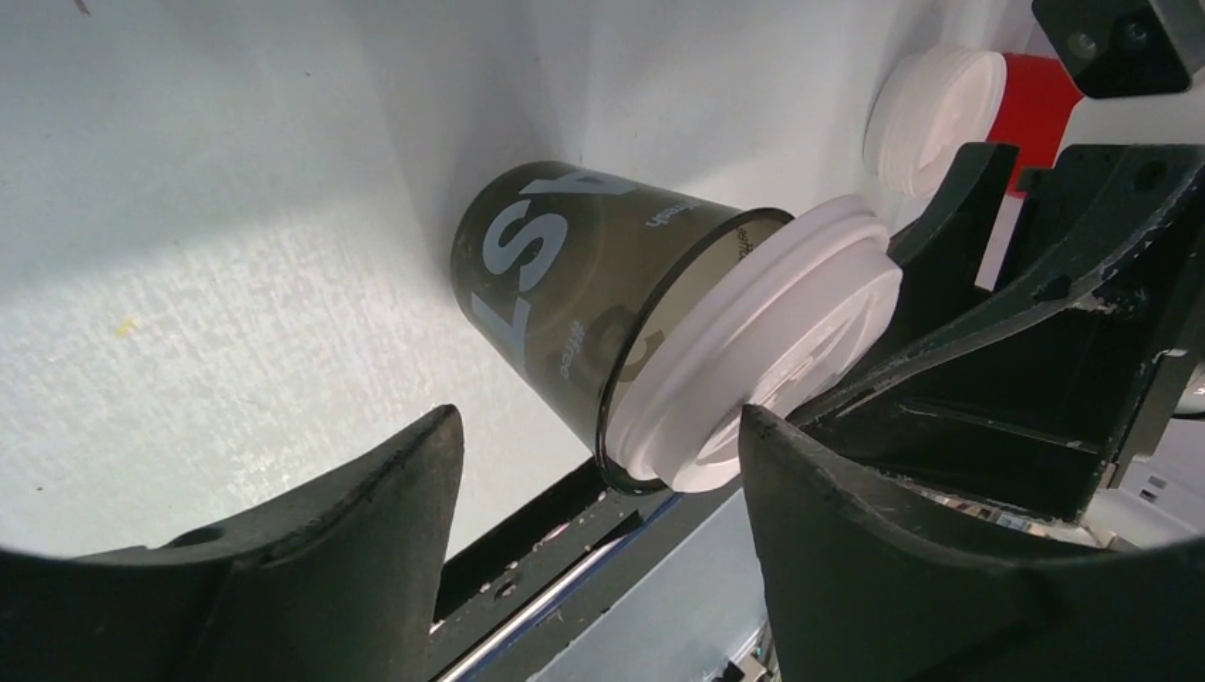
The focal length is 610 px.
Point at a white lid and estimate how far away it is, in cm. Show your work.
Location: (768, 341)
Edge pixels: (633, 476), (883, 226)
Apparent size = sqrt((883 - 633)^2 + (476 - 226)^2) = 354 px
True size: about 8.0 cm
Depth = focal length * true size / apparent size = 610 * 8.0 / 354 = 13.8 cm
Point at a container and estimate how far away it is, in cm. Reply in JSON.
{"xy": [671, 306], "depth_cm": 13.8}
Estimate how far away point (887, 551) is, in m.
0.070
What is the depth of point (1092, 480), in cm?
16.1
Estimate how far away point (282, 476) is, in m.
0.200
